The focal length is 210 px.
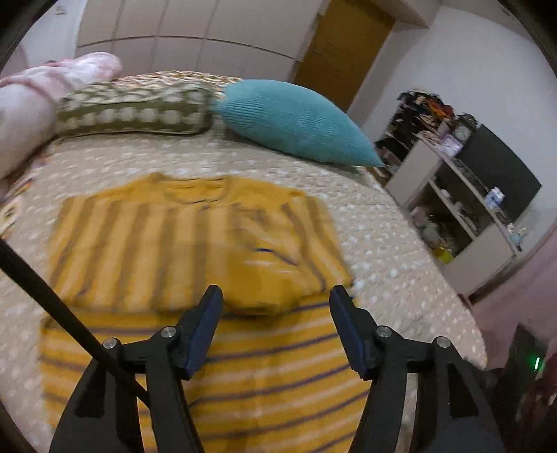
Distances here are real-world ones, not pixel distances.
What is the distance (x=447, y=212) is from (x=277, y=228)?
5.678 ft

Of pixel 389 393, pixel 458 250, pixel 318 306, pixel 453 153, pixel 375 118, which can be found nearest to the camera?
pixel 389 393

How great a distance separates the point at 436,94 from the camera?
128.2 centimetres

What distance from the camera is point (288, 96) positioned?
16.20 inches

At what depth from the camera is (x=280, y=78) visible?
5.429ft

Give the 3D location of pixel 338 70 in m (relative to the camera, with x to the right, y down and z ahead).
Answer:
(0.819, -2.172, 2.158)

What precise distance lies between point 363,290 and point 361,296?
0.045 ft

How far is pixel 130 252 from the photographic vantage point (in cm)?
18.9

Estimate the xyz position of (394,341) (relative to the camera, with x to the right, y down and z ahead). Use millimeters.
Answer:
(45, 42, 67)

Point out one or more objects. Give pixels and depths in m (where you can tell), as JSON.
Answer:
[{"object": "olive spotted cushion", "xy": [136, 112], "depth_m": 0.312}, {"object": "pink floral duvet", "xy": [28, 101]}, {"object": "teal pillow", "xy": [296, 122], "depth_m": 0.407}]

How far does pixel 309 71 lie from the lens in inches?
83.30

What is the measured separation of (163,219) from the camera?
228 mm

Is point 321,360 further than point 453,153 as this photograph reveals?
No

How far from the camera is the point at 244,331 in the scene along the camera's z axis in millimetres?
197

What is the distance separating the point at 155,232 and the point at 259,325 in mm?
153

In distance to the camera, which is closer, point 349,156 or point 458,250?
point 349,156

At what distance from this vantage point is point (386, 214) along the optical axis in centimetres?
45.9

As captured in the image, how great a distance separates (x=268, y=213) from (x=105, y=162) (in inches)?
12.70
